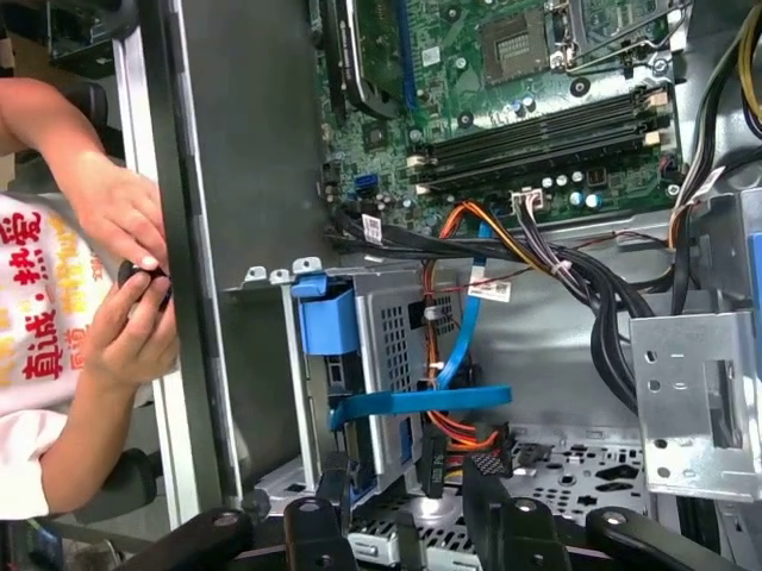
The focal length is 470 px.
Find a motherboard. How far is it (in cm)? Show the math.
Location: (495, 104)
Endpoints: (323, 116), (673, 116)
Apparent span = 673 - 323 = 350 px
True span ≈ 24.9 cm
Depth = focal length × true span / apparent span = 470 × 24.9 / 350 = 33.4 cm
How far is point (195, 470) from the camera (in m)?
0.257
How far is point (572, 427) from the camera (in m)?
0.330
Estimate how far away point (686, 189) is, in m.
0.263
